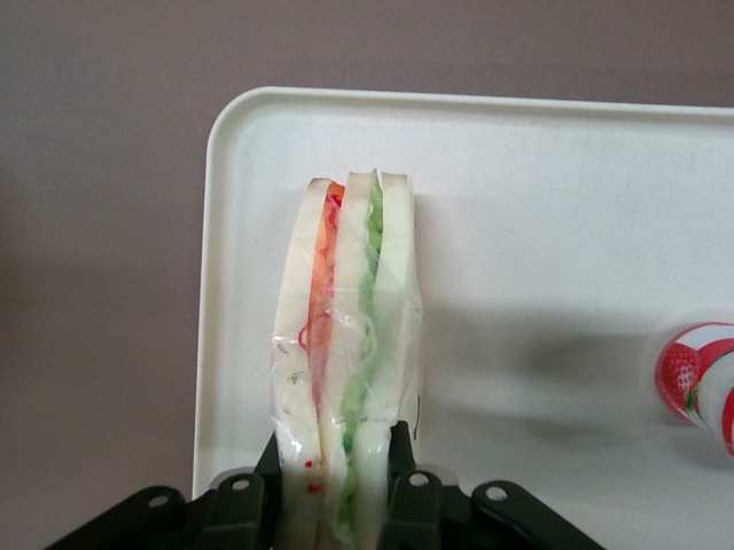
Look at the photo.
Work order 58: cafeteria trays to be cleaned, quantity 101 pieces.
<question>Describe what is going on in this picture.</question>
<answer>A black two-fingered gripper has its jaws on either side of a sandwich in clear wrapping, above a pale tray. At the right edge there is a small red-and-white item with a strawberry picture on it. The surface around the tray is a plain brownish grey.</answer>
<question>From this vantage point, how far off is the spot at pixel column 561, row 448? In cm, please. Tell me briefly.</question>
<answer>Looks like 22.1 centimetres.</answer>
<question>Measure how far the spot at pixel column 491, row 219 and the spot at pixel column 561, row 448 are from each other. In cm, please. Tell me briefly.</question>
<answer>About 12.0 centimetres apart.</answer>
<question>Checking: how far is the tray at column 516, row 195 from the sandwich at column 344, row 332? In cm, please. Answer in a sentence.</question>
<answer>I get 11.7 centimetres.</answer>
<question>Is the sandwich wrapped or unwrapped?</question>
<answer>Wrapped in clear plastic</answer>
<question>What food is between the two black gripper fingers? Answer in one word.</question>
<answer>Sandwich</answer>
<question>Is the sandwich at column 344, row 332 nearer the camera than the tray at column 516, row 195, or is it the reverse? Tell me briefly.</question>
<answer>Going with the sandwich.</answer>
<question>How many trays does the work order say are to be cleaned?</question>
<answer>The work order says 101 trays are to be cleaned.</answer>
